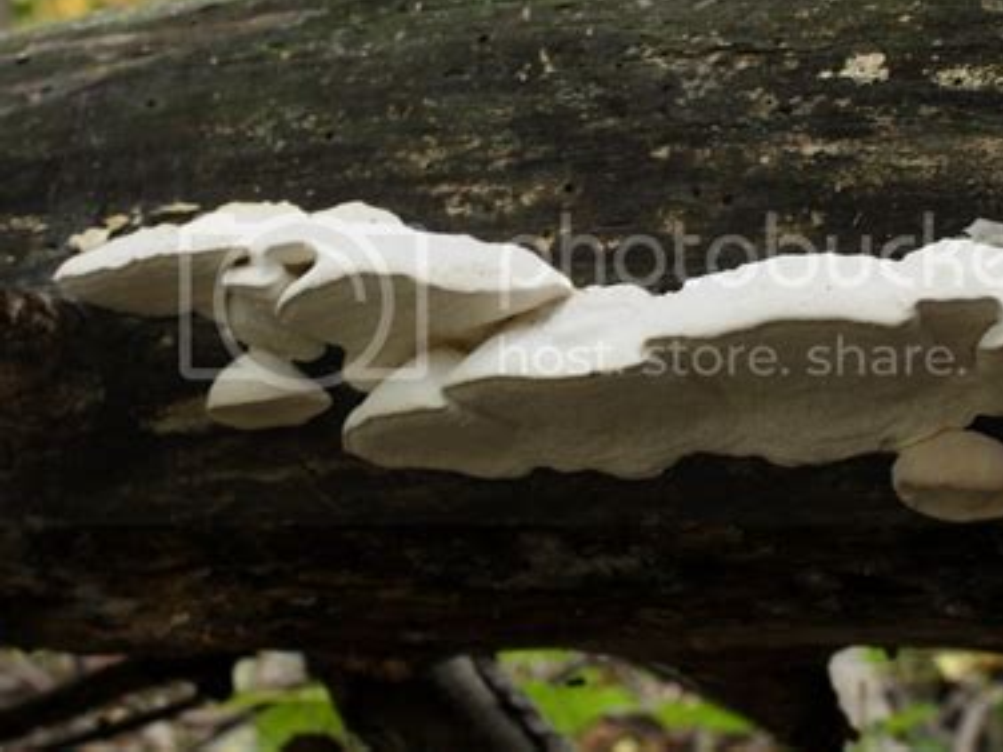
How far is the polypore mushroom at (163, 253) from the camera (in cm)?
73.0
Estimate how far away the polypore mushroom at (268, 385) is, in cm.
72.5
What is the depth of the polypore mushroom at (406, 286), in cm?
68.7
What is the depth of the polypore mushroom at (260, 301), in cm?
72.0
